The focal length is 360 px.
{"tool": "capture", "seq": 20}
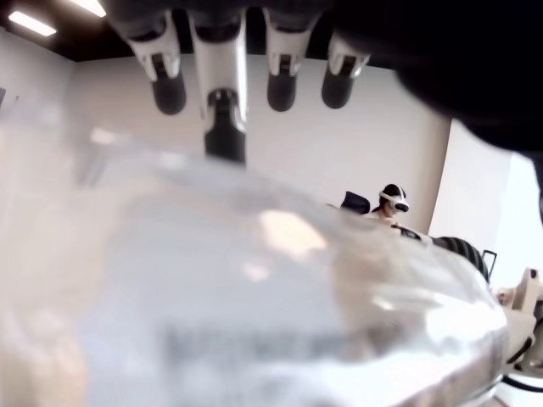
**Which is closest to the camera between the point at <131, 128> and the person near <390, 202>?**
The person near <390, 202>

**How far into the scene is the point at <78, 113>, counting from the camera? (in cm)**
465 cm

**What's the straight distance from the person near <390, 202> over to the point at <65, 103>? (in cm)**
503 cm

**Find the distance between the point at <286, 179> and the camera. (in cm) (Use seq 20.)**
378 cm

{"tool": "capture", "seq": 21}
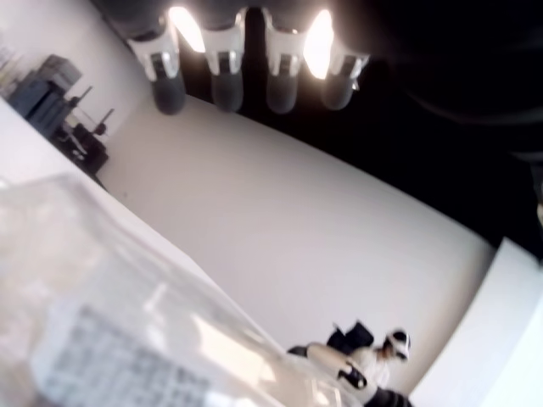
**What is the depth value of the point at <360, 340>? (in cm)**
251 cm

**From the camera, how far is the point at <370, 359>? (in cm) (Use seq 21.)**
239 cm

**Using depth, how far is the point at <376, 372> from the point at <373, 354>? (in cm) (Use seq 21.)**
15 cm

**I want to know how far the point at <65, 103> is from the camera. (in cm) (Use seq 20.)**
479 cm

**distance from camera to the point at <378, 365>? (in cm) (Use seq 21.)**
236 cm

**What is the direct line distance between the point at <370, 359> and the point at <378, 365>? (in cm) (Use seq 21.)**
8 cm

